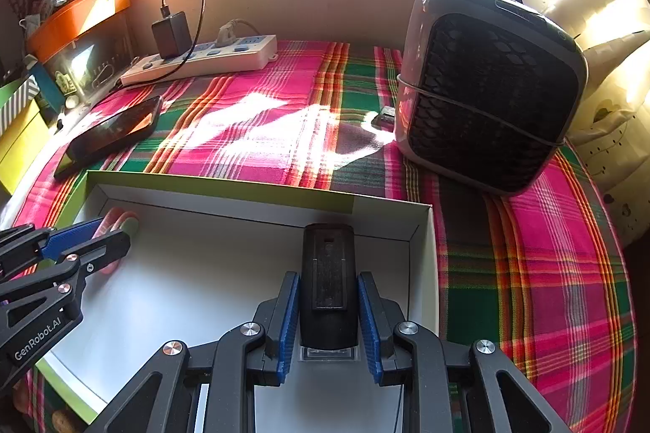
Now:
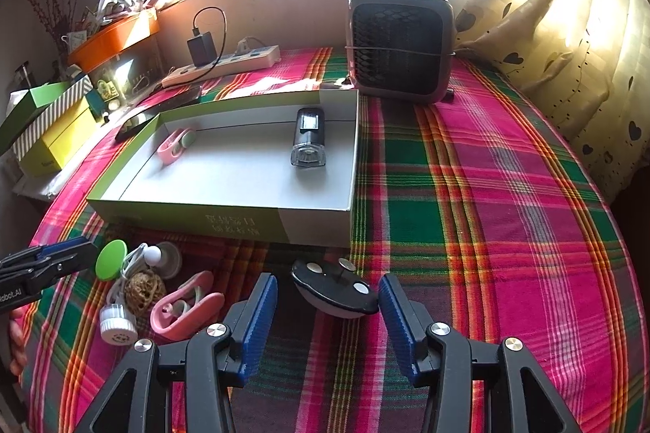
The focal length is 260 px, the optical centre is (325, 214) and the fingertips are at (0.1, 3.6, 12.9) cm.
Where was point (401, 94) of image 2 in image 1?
[471, 181]
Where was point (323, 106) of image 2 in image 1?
[357, 219]
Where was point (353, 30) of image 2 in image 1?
[426, 57]
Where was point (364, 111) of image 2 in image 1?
[413, 191]
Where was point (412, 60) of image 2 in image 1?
[507, 137]
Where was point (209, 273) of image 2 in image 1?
out of view
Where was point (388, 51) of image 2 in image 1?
[475, 113]
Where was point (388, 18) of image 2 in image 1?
[494, 54]
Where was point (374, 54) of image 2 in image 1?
[450, 112]
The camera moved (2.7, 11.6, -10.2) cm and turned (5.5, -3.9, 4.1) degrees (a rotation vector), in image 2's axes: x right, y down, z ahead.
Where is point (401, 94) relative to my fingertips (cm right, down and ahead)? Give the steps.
Match in image 1: (471, 181)
Lens distortion: too large to triangulate
Estimated depth ≈ 25.5 cm
Right of the camera ≈ 8.3 cm
Down from the camera ≈ -13.3 cm
Offset = (right, down, depth) - fingertips = (8.3, -13.3, 25.5) - (0.1, 3.6, 12.9) = (8.2, -16.9, 12.6) cm
Would the fingertips close on that exact spot? no
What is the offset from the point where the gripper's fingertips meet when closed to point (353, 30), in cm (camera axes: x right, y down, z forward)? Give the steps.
Match in image 1: (426, 57)
Lens distortion: noticeable, but triangulation still works here
With the camera's turn undone = (426, 57) rotated by (-5.5, 3.9, -4.1) degrees = (430, 79)
Parallax in x = 430 - 353 = 77 px
Pixels from centre = 430 - 325 = 105 px
Depth = (focal length · move right - pixels from centre · move ahead) / parallax = (260 · 2.7 - 105 · (-10.2)) / 77 = (702 - (-1071)) / 77 = 1773 / 77 = 23.0 cm
Right of the camera ≈ 3.0 cm
Down from the camera ≈ -20.2 cm
Offset = (right, down, depth) - fingertips = (3.0, -20.2, 23.0) - (0.1, 3.6, 12.9) = (2.9, -23.8, 10.1) cm
Would the fingertips close on that exact spot? no
